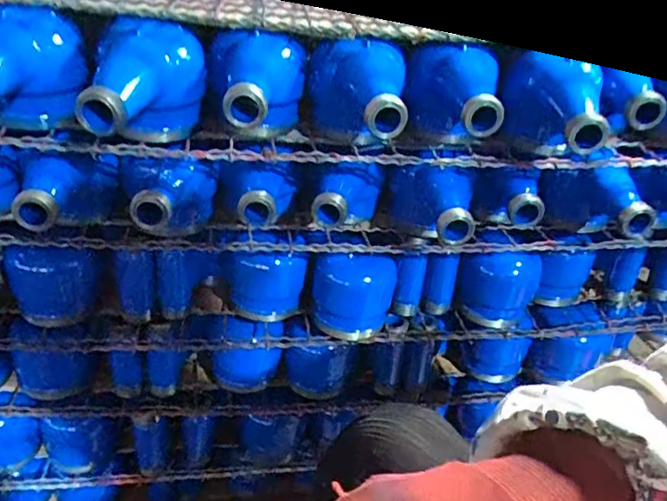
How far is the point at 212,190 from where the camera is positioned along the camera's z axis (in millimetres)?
516

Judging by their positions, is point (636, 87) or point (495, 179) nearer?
point (495, 179)

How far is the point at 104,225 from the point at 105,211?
0.54 inches

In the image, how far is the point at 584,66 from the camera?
548mm

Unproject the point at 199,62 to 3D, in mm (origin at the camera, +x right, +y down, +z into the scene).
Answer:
(-108, -151, 442)

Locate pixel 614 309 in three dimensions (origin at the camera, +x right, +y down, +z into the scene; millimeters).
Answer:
(350, 74, 684)

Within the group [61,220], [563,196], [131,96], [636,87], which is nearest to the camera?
[131,96]

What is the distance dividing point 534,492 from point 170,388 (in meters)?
0.472

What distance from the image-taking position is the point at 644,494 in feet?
0.788

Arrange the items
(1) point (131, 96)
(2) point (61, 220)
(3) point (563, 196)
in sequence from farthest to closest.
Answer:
(3) point (563, 196) → (2) point (61, 220) → (1) point (131, 96)

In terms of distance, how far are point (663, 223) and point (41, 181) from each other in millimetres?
629

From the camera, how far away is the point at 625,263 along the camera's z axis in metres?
0.698

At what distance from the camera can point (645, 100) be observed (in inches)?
21.27

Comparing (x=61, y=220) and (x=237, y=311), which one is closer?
(x=61, y=220)

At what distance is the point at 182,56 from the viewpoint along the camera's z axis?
429mm

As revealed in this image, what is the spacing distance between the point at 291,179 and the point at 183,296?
0.173 m

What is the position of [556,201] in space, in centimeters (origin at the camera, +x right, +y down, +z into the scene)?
(23.0, -5.0, 56.5)

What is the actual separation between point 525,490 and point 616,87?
1.685 feet

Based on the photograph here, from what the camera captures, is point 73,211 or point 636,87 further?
point 636,87

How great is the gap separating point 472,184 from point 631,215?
0.520ft

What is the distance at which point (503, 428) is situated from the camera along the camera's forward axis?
29.2 cm

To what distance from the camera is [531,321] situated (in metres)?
0.662

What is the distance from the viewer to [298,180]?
20.44 inches
